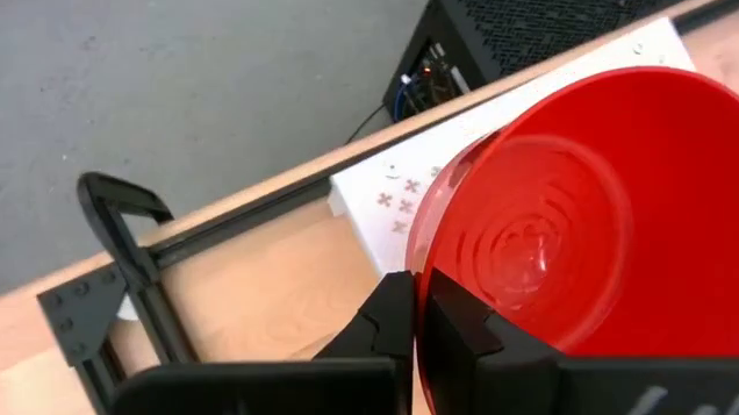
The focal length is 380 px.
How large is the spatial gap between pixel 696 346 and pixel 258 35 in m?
1.32

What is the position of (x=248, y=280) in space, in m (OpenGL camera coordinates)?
(-0.107, -0.065, -0.333)

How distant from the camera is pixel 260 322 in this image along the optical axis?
0.33m

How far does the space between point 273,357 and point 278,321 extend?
32 millimetres

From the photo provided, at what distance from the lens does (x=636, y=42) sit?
21.5cm

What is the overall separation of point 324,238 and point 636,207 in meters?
0.25

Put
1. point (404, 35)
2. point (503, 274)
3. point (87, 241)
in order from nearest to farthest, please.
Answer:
point (503, 274), point (87, 241), point (404, 35)

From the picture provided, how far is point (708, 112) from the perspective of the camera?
0.12 meters

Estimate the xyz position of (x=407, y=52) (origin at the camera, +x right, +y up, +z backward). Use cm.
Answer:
(9.3, 37.9, -92.3)

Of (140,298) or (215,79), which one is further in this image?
(215,79)

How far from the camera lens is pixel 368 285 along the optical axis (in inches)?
13.87

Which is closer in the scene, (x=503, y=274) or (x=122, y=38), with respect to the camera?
(x=503, y=274)

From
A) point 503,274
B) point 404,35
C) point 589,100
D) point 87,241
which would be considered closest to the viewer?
point 589,100

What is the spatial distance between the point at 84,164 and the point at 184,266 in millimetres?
1056

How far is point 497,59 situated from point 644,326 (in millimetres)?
632

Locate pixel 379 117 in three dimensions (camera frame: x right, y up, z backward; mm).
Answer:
(33, 293, -1239)

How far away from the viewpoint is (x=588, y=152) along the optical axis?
141 millimetres

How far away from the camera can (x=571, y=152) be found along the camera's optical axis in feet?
0.46

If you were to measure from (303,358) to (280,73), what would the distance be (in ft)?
3.48

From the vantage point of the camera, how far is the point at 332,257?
347 millimetres

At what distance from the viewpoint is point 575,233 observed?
0.15 meters

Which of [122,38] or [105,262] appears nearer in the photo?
[105,262]

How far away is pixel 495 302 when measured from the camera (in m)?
0.15
